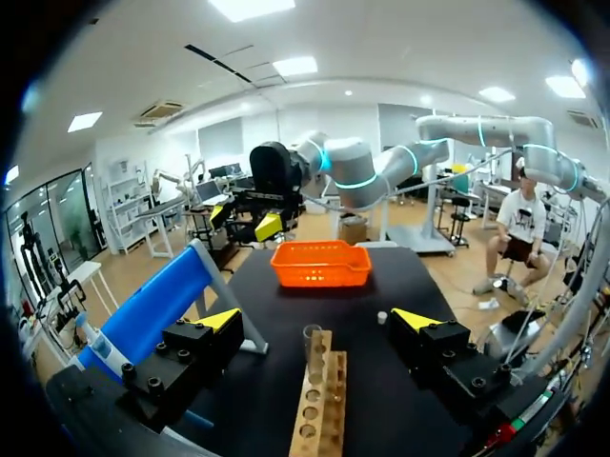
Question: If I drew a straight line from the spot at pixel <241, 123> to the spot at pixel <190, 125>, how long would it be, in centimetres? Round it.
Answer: 151

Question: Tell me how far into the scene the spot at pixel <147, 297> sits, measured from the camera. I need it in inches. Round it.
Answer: 7

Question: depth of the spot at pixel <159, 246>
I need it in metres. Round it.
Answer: 2.96

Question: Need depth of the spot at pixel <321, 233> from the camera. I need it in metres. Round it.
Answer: 3.01

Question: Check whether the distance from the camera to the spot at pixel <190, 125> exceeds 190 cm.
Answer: Yes

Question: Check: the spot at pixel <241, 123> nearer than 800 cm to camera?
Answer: Yes

